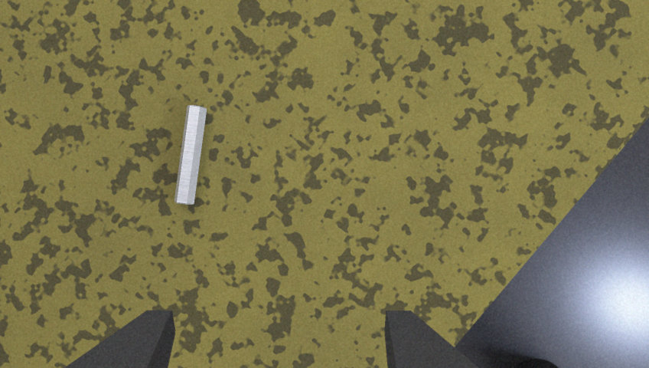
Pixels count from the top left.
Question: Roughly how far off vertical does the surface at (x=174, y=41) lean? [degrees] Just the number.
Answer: 90

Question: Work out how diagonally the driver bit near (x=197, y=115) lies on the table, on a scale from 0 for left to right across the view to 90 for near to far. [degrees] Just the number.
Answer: 82

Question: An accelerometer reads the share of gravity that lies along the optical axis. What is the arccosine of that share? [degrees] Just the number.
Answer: 2

